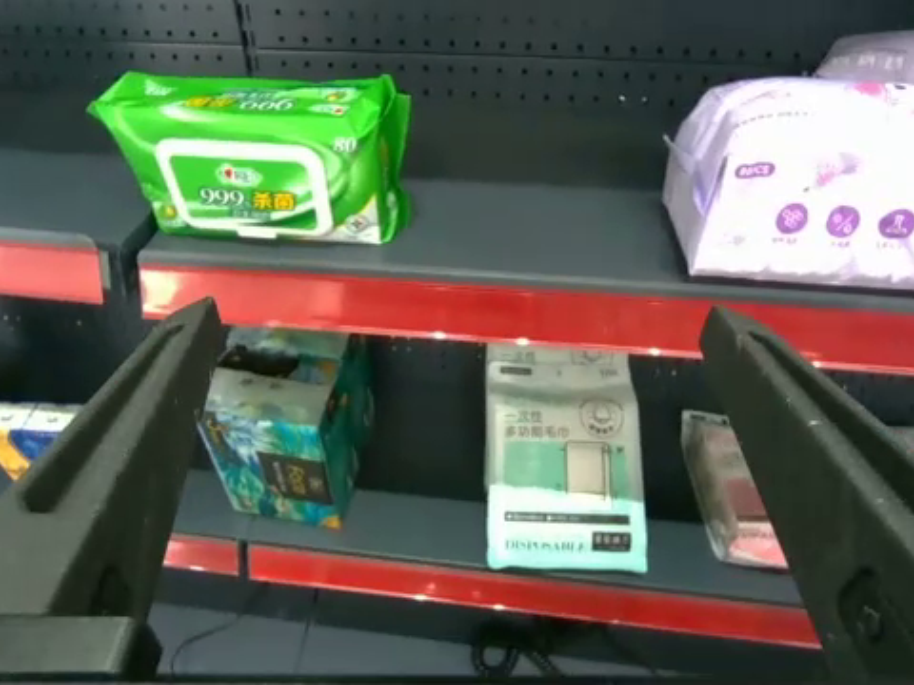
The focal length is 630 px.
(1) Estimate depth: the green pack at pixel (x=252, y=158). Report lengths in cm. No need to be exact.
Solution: 40 centimetres.
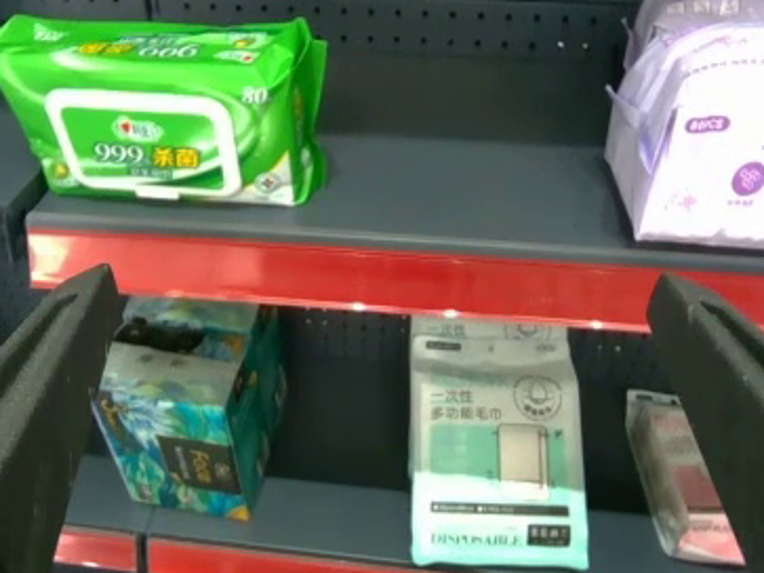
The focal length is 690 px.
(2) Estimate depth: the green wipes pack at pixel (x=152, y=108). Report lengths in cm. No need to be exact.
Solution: 40 centimetres.
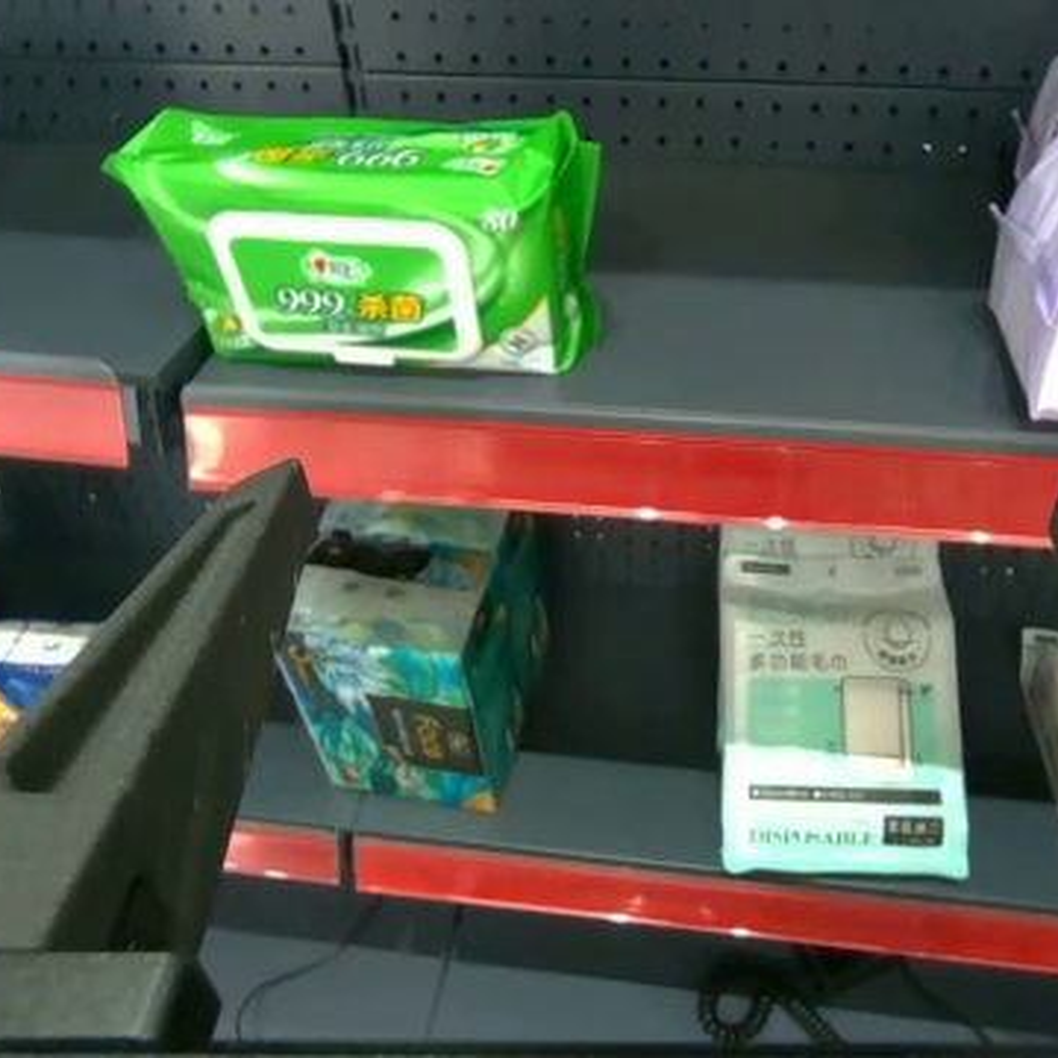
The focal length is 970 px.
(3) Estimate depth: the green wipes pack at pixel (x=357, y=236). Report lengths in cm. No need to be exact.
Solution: 40 centimetres.
